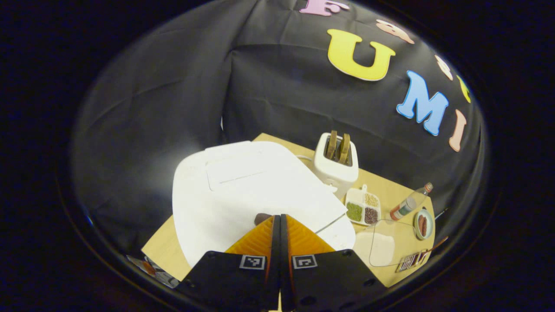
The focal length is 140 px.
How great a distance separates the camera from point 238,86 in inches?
27.57

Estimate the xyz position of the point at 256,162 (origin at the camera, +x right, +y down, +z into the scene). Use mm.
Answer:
(-41, 10, 256)

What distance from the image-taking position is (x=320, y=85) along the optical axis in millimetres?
563

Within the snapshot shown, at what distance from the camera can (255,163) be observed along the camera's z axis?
25.3 cm

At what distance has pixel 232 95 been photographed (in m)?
0.756

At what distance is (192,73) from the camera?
45.6 cm

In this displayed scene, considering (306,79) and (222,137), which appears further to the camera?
(222,137)

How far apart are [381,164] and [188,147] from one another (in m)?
1.155

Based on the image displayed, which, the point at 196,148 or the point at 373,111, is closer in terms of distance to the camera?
the point at 373,111

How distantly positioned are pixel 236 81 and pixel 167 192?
900mm

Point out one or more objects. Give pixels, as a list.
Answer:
- dark button [262, 217]
- rice cooker [243, 190]

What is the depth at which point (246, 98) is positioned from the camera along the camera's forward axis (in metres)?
0.739

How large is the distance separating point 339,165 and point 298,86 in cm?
50.1

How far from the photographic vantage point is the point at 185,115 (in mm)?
574

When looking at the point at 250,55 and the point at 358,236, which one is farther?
the point at 250,55

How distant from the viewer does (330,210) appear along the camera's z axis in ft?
0.575

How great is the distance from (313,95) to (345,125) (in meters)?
0.237

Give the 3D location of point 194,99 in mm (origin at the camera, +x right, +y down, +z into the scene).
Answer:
(-438, -349, 565)
